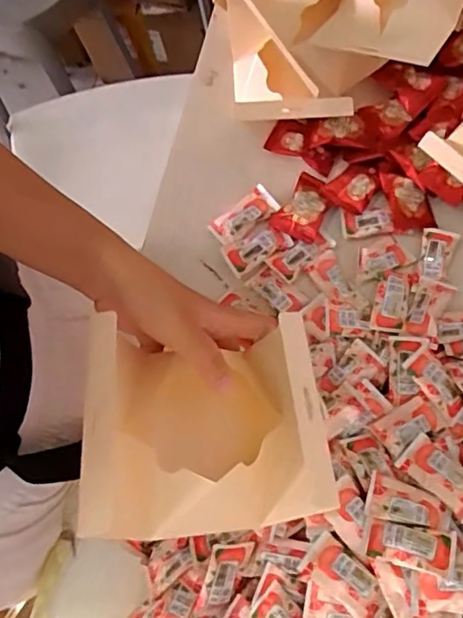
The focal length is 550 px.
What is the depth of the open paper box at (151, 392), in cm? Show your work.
Endpoints: (83, 430), (327, 431)
Actual span ~ 15.9 cm
Apparent span = sqrt((327 - 83)**2 + (431 - 430)**2) = 244 px
Distance = focal length * actual span / apparent span = 550 * 15.9 / 244 = 35.8 cm
